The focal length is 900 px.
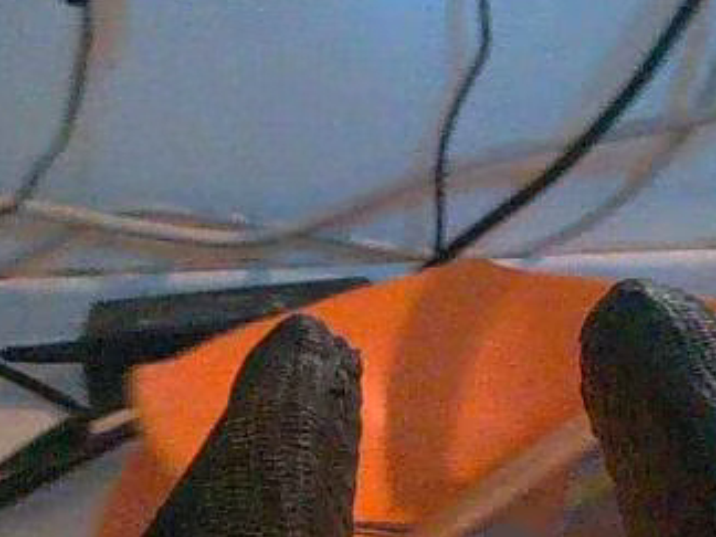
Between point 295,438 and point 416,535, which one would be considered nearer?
point 295,438

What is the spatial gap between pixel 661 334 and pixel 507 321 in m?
0.231

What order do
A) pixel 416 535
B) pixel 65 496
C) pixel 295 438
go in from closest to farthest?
pixel 295 438
pixel 416 535
pixel 65 496

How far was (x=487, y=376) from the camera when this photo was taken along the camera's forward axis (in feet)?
1.003

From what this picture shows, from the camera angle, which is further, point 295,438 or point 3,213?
point 3,213

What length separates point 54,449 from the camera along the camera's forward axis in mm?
320

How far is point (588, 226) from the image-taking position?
1.427 ft

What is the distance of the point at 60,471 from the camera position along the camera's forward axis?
1.036ft

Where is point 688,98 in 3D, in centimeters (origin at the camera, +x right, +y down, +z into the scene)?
(15.1, -7.7, 40.4)

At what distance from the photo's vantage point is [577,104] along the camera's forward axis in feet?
1.310

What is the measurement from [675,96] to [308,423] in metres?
0.367

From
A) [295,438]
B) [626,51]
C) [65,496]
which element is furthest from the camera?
[626,51]

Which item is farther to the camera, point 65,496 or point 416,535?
point 65,496

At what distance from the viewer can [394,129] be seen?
0.404 metres

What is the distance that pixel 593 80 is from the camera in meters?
0.397

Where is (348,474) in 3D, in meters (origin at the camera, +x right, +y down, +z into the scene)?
(-0.001, 0.019, 0.083)

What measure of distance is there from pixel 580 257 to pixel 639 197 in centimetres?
4.1

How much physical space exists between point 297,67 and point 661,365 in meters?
0.335

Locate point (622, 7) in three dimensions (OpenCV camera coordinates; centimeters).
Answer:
(11.5, -11.4, 38.9)

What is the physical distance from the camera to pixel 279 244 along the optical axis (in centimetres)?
41.8

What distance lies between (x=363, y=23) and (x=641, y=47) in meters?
0.124

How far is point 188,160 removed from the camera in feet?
1.342

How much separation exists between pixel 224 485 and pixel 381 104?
342mm
